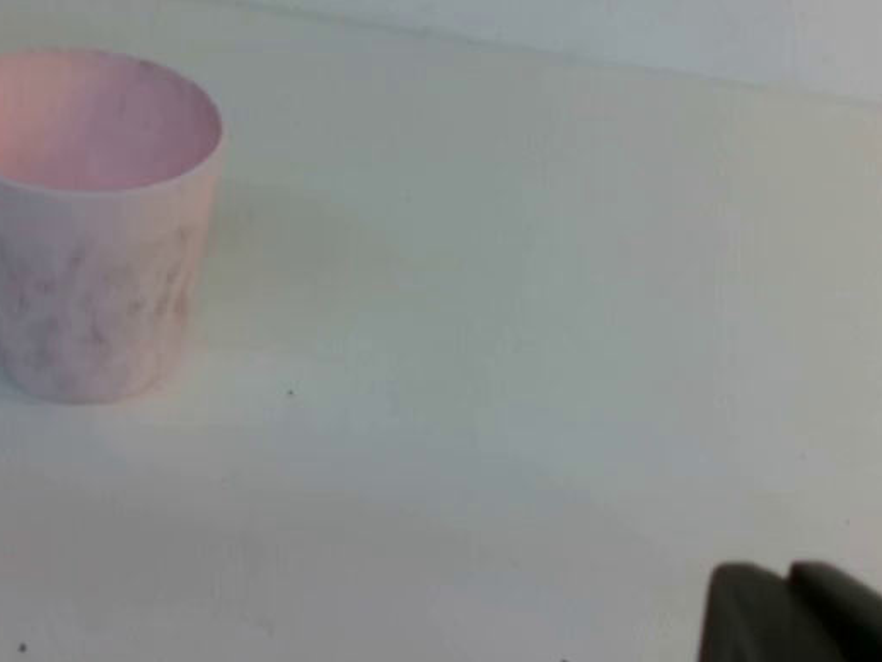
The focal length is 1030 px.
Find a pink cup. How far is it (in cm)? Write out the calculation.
Location: (77, 156)
Opposite edges: (55, 50), (142, 389)
Span in pixels = √((142 - 55)² + (389 - 50)²) = 350 px
True span ≈ 10.4 cm
Depth = focal length · true span / span in pixels = 1030 · 10.4 / 350 = 30.6 cm
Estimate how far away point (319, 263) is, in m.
0.40
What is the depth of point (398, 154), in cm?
47.2
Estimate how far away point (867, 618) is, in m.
0.10
